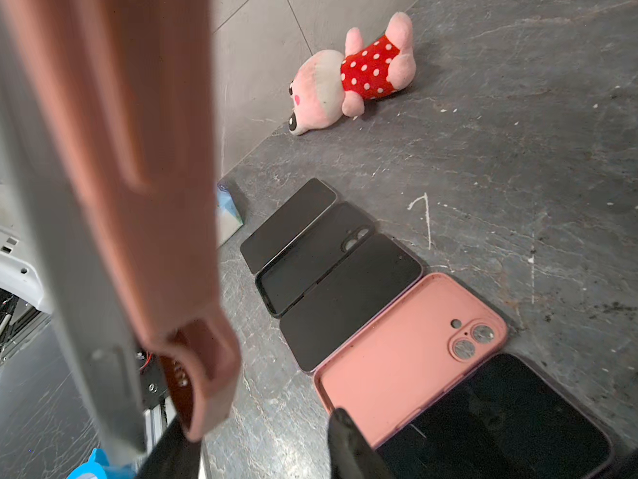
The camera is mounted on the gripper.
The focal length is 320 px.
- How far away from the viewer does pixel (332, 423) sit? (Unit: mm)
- 94 mm.
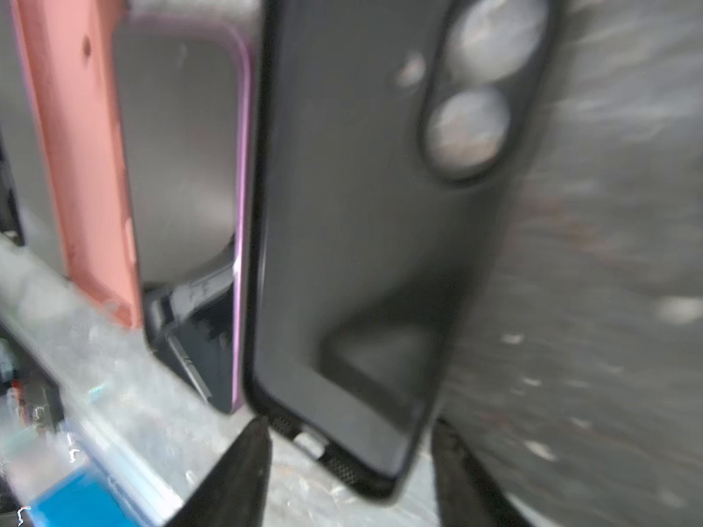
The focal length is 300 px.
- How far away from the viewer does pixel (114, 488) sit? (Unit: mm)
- 275 mm.
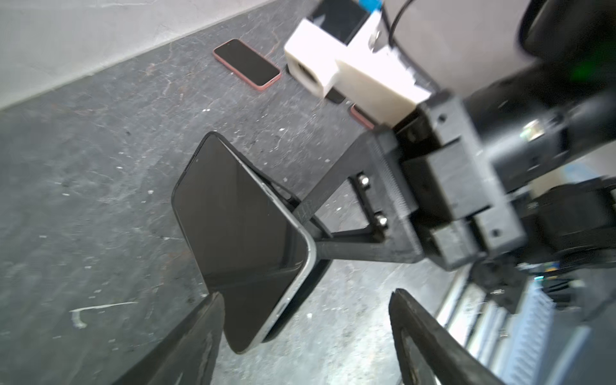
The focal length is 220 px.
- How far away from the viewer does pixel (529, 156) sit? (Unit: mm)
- 109 mm.
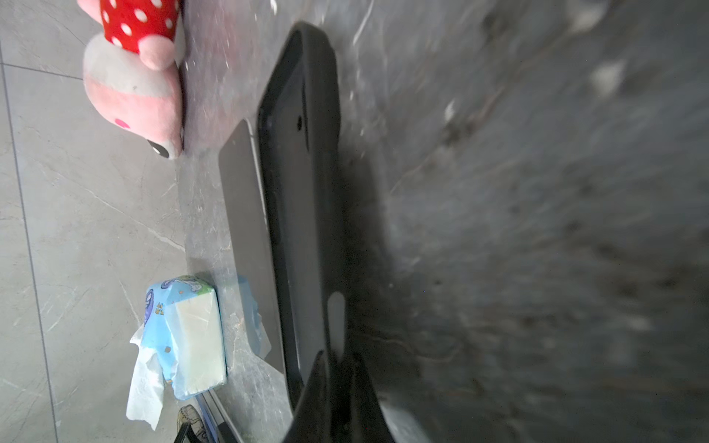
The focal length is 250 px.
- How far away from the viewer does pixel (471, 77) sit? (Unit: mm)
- 63 mm.
